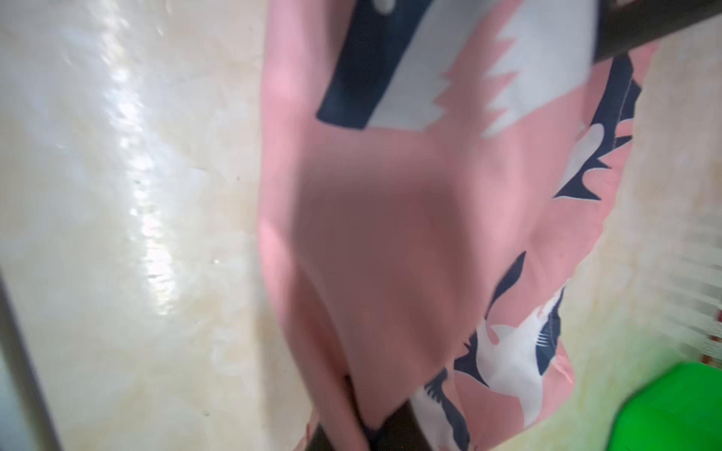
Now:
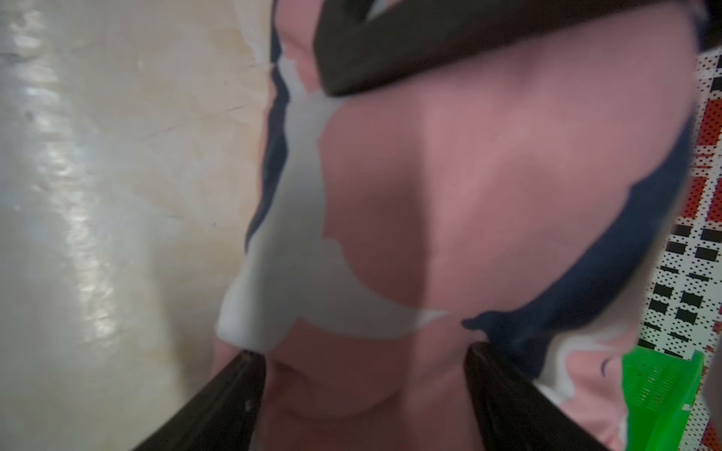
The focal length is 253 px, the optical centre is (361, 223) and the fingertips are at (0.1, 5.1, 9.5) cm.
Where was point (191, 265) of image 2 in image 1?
[216, 220]
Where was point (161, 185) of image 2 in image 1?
[187, 134]
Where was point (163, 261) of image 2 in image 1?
[191, 214]
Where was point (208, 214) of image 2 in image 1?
[232, 167]
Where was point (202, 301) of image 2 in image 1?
[226, 257]
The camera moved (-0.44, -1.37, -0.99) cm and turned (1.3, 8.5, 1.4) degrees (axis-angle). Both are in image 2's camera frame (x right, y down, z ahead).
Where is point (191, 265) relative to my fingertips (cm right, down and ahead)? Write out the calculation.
In image 1: (216, 220)
Lens distortion: small, but non-square pixels can throw off triangulation
Depth by eye ≈ 10.4 cm
Right of the camera = (x - centre x) × depth / focal length = (191 - 361) × 10.4 / 253 = -7.0 cm
Down from the camera = (y - centre y) × depth / focal length = (265 - 223) × 10.4 / 253 = 1.7 cm
Offset = (right, down, depth) - fingertips = (-7.0, 1.7, 10.4) - (0.1, 5.1, 9.5) = (-7.1, -3.4, 0.9) cm
If I closed now, would that point be between the fingertips? no
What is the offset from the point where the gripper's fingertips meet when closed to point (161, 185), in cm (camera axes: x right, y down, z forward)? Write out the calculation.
In image 1: (187, 134)
Lens distortion: small, but non-square pixels can throw off triangulation
Depth by eye ≈ 9.4 cm
Right of the camera = (x - centre x) × depth / focal length = (161 - 361) × 9.4 / 253 = -7.4 cm
Down from the camera = (y - centre y) × depth / focal length = (185 - 223) × 9.4 / 253 = -1.4 cm
Offset = (right, down, depth) - fingertips = (-7.4, -1.4, 9.4) - (0.1, 5.1, 9.5) = (-7.5, -6.5, -0.1) cm
If I closed now, would that point be between the fingertips? no
